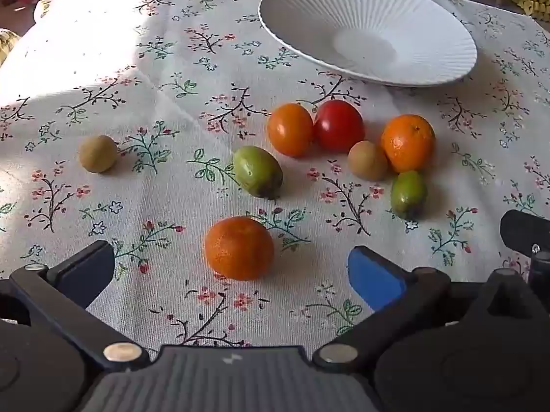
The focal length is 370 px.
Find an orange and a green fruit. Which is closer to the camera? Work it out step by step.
Orange: pixel (238, 246), depth ~ 18.2 cm
Green fruit: pixel (257, 170), depth ~ 22.3 cm
Compare the depths: 18.2 < 22.3
Answer: orange
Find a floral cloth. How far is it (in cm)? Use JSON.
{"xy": [164, 62], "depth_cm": 33.0}
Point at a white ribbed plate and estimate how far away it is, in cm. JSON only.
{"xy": [377, 31], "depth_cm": 35.2}
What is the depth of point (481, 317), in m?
0.062
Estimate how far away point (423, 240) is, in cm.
20.7
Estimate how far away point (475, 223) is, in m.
0.210
